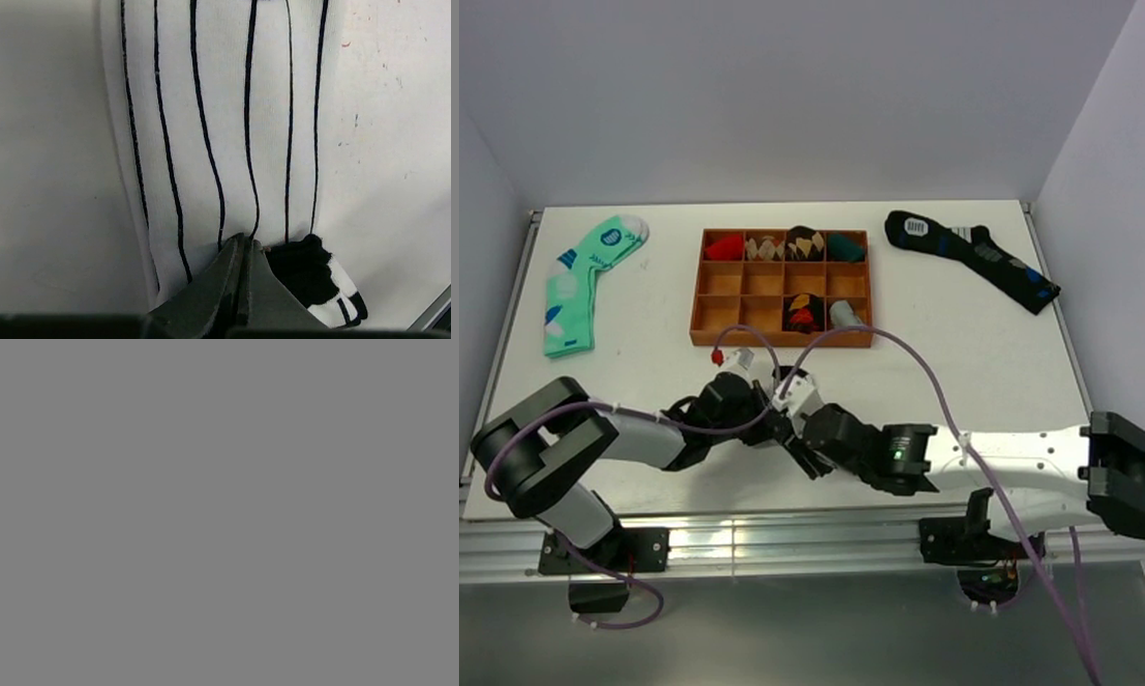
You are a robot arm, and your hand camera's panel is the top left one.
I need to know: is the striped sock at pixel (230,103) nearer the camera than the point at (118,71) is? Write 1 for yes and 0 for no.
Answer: 0
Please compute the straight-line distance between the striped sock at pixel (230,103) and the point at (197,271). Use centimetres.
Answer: 5.6 centimetres
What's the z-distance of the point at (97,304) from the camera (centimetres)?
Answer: 11.4 centimetres
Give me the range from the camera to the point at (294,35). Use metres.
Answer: 0.139 metres
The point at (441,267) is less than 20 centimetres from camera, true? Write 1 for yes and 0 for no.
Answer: 0
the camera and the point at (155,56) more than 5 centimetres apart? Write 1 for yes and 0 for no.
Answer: 1
